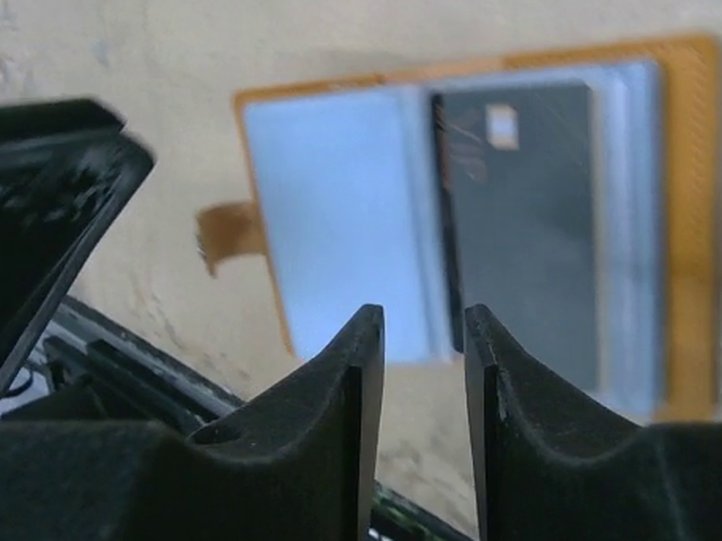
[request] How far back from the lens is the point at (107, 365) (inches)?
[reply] around 18 in
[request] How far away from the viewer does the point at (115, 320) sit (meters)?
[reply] around 0.45 m
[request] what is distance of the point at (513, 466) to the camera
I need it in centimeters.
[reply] around 7 cm
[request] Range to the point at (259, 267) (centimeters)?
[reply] around 30 cm
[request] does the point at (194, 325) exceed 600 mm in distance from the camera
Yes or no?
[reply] no
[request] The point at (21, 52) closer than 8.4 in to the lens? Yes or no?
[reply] no
